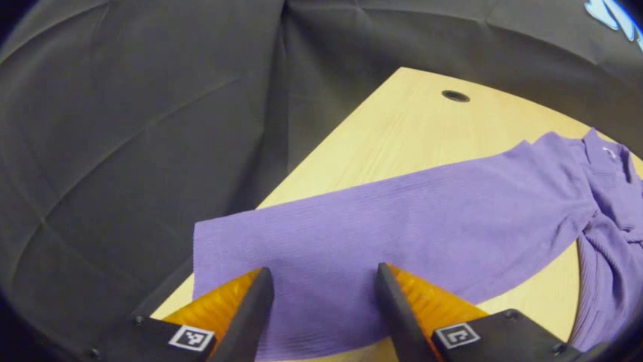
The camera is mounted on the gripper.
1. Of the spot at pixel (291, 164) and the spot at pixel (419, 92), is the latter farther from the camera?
No.
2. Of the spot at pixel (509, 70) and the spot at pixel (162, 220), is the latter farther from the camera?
Yes.
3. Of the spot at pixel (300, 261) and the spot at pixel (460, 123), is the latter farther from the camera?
Yes.
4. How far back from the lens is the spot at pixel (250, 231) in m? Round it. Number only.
0.18
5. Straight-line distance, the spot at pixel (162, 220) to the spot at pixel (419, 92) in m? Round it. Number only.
0.70
